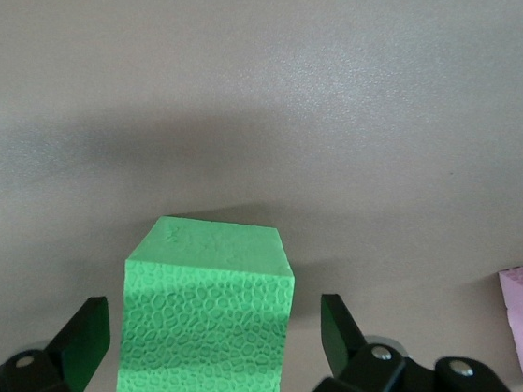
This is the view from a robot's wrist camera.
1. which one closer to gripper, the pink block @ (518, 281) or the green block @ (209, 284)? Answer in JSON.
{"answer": "green block"}
